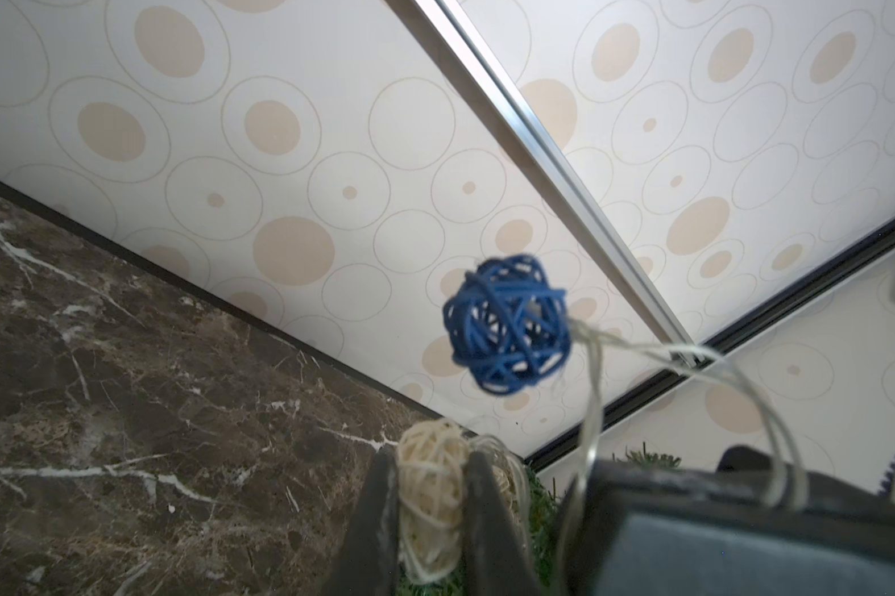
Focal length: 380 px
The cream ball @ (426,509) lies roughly 0.012 m from the fingertips.
